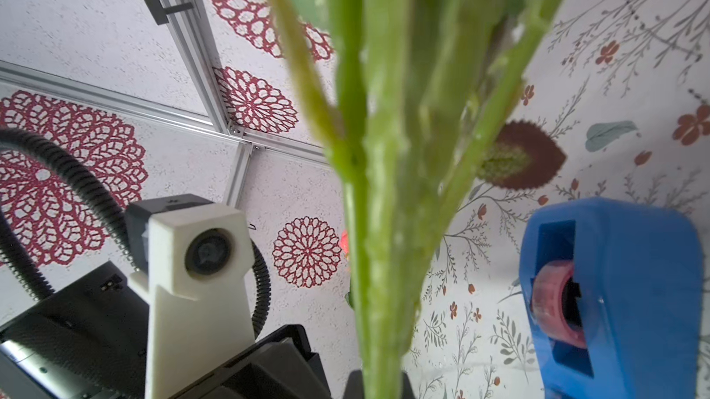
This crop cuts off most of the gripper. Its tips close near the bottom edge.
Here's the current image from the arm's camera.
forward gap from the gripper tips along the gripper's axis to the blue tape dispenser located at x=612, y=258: 43 millimetres
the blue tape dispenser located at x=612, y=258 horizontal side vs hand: right
